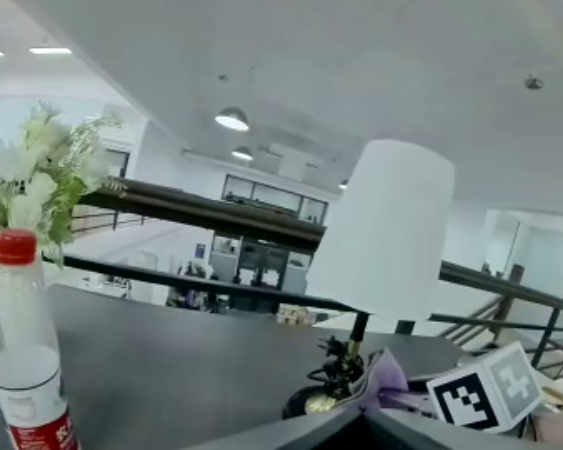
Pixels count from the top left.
**Question:** The lamp at column 380, row 239 is less than 0.12 metres from camera, true?
**Answer:** no

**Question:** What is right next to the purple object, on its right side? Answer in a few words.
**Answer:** a cube with black-and-white markers

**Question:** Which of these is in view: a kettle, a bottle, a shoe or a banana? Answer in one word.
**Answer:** Bottle

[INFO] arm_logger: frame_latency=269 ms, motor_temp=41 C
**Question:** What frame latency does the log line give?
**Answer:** The log line gives a frame latency of 269 ms.

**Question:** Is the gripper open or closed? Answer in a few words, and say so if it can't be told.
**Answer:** can't tell from this view

